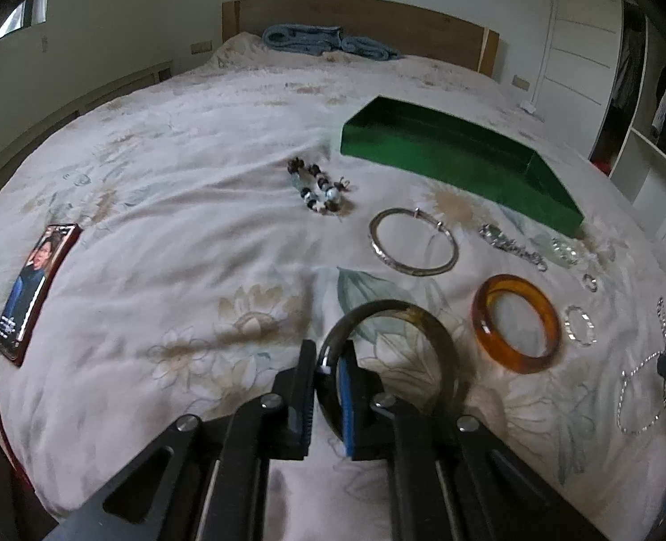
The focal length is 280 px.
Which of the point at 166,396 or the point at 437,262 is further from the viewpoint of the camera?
the point at 437,262

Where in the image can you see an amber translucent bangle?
[516, 323]

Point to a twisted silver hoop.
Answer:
(580, 325)

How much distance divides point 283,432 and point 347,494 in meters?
0.064

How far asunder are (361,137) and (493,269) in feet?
0.586

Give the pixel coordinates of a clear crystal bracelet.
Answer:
[563, 249]

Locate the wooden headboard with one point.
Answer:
(376, 15)

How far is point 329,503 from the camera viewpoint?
0.293ft

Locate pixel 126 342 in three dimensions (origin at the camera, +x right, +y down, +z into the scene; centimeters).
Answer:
(-12.4, 4.2, 12.6)

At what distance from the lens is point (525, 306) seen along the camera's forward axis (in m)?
0.161

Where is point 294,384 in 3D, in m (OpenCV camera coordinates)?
(-0.012, 0.037, 0.084)

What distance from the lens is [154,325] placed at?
0.137 meters

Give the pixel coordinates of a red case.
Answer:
(33, 287)

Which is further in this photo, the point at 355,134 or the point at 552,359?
the point at 355,134

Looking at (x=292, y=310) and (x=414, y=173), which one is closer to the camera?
(x=292, y=310)

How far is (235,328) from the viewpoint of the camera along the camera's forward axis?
0.470ft

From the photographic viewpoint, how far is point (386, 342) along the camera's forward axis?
0.144m

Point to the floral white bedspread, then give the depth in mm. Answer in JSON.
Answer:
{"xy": [162, 224], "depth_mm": 187}

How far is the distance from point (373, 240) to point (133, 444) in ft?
0.647

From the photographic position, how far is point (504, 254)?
7.81 inches

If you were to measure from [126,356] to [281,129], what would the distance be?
31.2cm

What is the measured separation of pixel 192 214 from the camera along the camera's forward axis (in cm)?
19.6

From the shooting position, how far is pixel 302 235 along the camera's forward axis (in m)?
0.190
